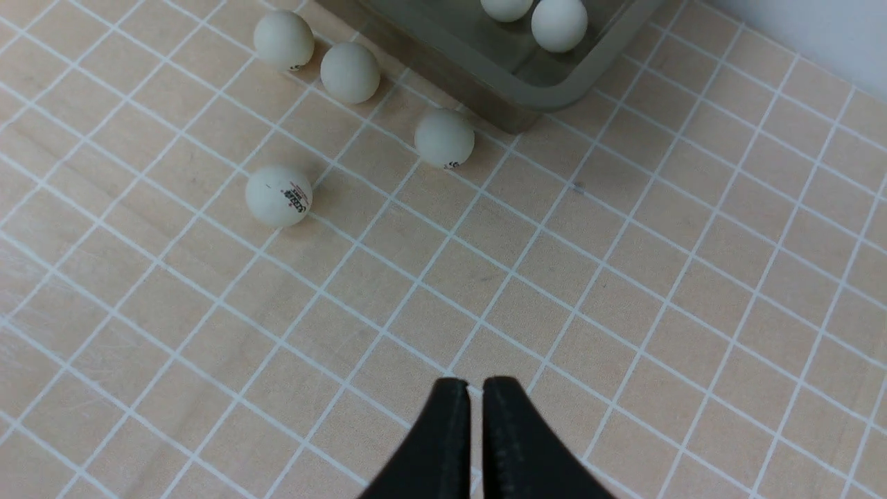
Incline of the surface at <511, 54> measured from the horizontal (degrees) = 0
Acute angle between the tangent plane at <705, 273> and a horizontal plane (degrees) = 0
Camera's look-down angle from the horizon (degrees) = 69
